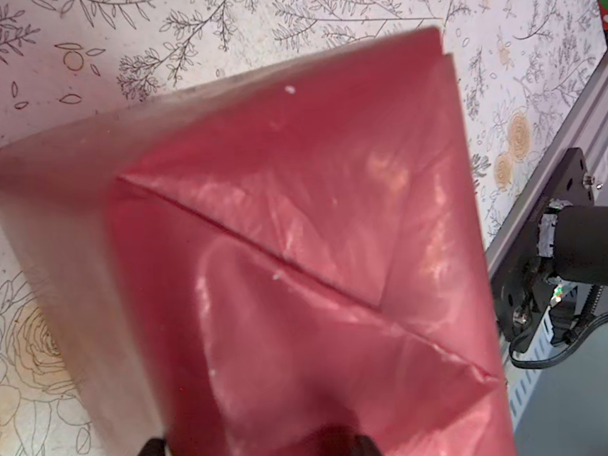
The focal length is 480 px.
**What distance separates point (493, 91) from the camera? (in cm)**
39.6 cm

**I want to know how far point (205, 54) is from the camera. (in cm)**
21.5 cm

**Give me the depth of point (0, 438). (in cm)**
16.9 cm

